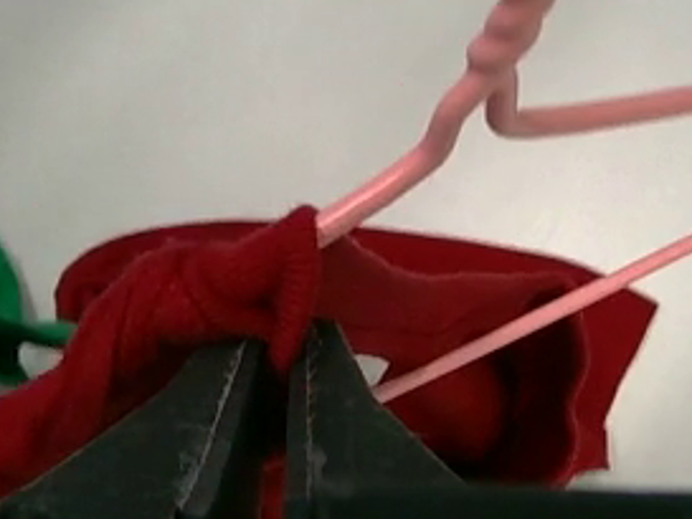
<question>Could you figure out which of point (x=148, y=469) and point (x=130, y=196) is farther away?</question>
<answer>Point (x=130, y=196), I'd say.</answer>
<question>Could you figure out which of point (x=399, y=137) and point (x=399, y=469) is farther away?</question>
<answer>Point (x=399, y=137), I'd say.</answer>
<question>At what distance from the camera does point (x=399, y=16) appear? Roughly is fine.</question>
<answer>70 cm or so.</answer>
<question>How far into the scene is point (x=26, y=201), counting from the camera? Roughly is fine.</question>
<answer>67 cm or so.</answer>
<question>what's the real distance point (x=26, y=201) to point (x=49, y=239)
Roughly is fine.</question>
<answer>Looks like 4 cm.</answer>
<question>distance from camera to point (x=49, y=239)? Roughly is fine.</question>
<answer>Around 66 cm.</answer>
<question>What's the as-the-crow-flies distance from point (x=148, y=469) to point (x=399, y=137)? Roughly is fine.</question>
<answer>59 cm</answer>
